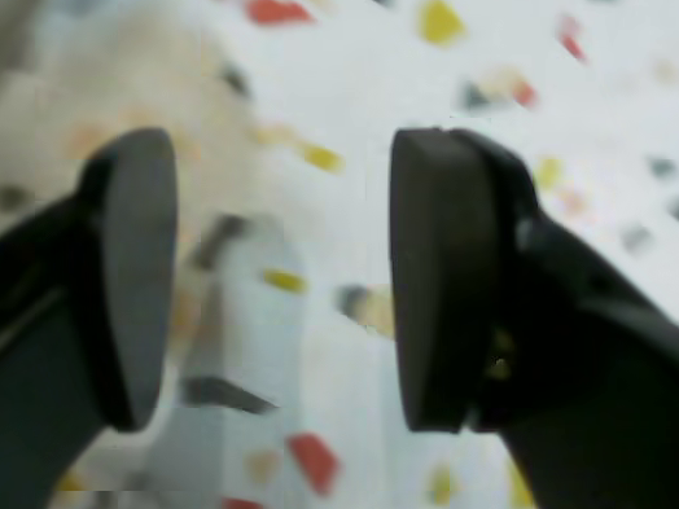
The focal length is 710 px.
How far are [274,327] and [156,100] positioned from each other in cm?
5.9

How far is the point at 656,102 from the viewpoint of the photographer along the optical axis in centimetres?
17.2

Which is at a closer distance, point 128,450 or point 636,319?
point 636,319

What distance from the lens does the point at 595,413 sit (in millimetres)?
77

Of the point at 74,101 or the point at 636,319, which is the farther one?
the point at 74,101

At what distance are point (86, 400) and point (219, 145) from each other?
83 mm

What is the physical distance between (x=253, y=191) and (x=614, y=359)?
0.104 m

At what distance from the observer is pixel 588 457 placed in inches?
3.09

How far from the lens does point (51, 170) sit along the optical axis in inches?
6.05

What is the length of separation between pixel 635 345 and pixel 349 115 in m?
0.108

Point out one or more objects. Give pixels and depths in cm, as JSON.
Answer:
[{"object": "spotted table", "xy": [621, 67], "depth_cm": 17.2}]

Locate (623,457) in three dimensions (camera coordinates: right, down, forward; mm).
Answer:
(28, 20, 73)

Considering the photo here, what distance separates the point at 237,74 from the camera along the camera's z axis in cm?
16.4

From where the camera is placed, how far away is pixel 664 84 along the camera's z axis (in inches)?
6.79

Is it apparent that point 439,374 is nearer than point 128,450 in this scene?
Yes

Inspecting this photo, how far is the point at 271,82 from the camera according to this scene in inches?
6.48

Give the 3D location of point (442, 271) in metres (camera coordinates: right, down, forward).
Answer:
(0.012, 0.002, 0.086)

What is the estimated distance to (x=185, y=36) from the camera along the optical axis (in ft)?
0.535
